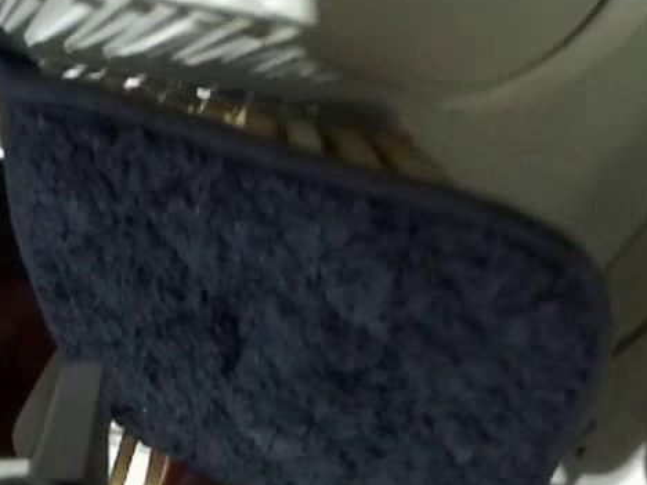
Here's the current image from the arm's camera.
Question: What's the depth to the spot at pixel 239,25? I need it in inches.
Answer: Its depth is about 13.4 in.

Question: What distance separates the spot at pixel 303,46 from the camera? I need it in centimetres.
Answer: It's 34.1 cm away.

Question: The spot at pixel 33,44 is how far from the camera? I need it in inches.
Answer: About 14.5 in from the camera.

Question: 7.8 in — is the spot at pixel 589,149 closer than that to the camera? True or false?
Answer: false

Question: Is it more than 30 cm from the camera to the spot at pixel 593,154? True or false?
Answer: true

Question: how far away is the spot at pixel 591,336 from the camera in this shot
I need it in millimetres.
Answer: Estimated at 226 mm.

